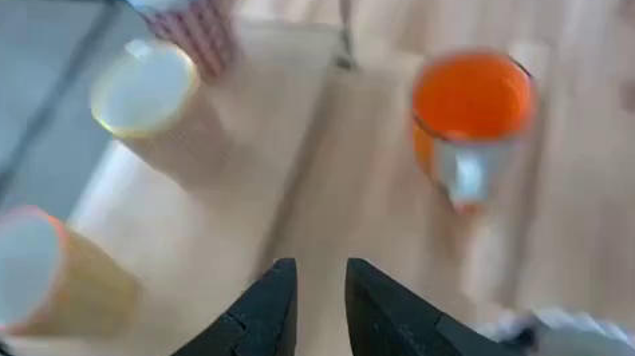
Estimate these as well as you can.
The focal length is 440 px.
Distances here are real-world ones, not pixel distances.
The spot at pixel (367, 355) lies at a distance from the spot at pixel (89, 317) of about two hundred eighty-four millimetres.
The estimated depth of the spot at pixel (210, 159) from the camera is three hundred seventy-six millimetres.
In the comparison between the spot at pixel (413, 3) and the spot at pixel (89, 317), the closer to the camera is the spot at pixel (89, 317).
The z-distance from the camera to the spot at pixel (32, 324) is two hundred fifty-four millimetres.
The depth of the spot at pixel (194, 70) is three hundred twenty-four millimetres.
